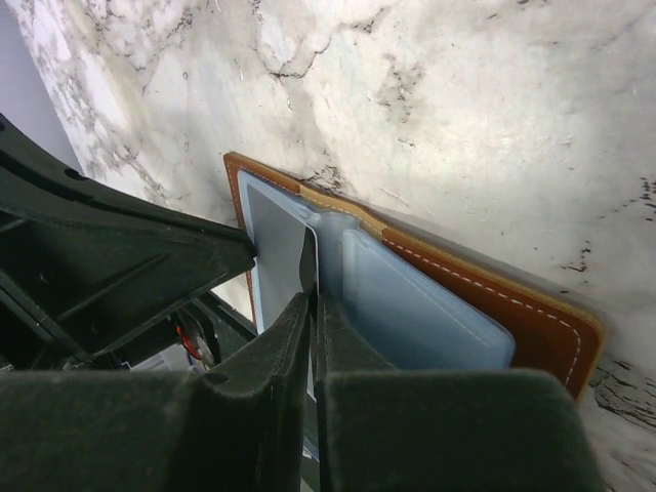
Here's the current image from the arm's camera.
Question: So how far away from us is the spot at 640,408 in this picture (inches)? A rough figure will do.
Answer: 3 in

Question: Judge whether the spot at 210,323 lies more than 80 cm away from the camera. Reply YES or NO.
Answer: NO

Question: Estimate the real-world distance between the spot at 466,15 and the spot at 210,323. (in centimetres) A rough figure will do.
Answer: 32 cm

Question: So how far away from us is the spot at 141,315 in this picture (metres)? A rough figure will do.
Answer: 0.17 m

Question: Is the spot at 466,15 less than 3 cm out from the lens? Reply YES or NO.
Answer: NO

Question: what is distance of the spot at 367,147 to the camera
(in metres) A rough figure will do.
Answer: 0.12 m

